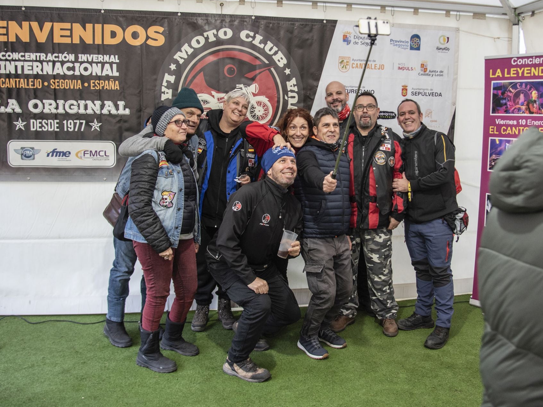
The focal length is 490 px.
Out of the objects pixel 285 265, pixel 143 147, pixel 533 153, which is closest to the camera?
pixel 533 153

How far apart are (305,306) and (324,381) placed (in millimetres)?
1310

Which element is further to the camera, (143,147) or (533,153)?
(143,147)

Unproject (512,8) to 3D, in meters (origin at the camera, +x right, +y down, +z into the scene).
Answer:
(1.99, -1.61, 4.09)

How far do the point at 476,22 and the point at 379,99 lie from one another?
107cm

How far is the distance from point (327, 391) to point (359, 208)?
4.30 ft

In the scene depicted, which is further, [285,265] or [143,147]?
[285,265]

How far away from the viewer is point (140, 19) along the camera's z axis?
3750 mm

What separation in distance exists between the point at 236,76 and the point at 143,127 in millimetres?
849

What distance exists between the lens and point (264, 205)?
9.62ft

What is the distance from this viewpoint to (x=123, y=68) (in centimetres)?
378

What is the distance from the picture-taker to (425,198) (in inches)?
140

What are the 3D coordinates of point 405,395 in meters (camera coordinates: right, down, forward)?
(0.76, 1.09, 2.78)

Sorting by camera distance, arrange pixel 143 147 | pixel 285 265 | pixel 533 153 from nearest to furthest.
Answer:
pixel 533 153 < pixel 143 147 < pixel 285 265

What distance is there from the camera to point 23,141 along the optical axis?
12.3 ft

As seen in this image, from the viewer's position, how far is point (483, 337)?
1.33 m

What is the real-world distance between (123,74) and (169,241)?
1.68 metres

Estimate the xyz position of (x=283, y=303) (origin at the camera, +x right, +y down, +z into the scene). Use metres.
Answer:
(0.07, 0.63, 3.11)

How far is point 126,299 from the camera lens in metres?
3.99

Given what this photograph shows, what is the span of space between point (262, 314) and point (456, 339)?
1.58 meters

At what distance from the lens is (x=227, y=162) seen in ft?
11.2

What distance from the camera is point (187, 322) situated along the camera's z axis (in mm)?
3828
